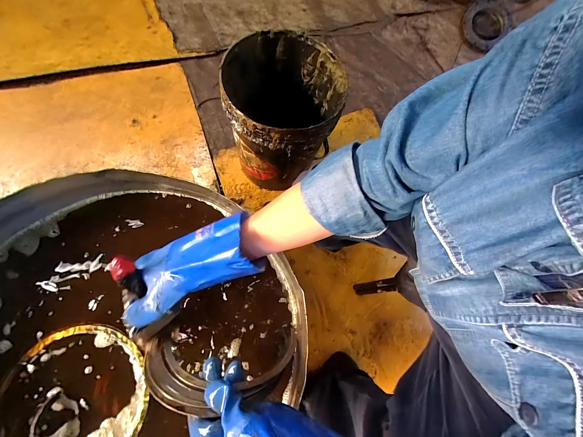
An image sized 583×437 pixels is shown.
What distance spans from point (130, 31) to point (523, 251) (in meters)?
1.287

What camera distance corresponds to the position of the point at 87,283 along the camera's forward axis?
42.5 centimetres

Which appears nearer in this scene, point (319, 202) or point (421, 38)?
point (319, 202)

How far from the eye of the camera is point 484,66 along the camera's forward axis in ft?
0.634

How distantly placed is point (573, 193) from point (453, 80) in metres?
0.155

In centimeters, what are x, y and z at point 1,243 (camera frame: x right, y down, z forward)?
(-50.7, 4.3, 42.7)

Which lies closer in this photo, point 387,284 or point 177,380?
point 177,380

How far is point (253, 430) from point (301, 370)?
13.0 centimetres

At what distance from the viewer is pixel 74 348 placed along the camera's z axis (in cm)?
39.4

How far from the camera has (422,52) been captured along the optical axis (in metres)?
1.014

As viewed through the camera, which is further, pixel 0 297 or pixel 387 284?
pixel 387 284

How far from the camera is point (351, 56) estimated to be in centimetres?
92.1

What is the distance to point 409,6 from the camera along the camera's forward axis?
0.999 meters

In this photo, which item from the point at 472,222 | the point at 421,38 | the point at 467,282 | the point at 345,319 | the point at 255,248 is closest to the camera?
the point at 472,222

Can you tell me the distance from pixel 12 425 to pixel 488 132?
0.695m

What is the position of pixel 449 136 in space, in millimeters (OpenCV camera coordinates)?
(130, -67, 201)

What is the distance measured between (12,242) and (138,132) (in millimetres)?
534

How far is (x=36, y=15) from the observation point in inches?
39.35

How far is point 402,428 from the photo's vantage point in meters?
0.333

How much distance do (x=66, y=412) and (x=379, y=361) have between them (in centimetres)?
69.7

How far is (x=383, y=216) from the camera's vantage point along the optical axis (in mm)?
298

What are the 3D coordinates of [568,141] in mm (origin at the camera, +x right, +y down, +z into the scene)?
(178, -50, 157)

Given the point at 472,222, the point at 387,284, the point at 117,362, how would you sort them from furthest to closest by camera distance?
the point at 387,284 → the point at 117,362 → the point at 472,222
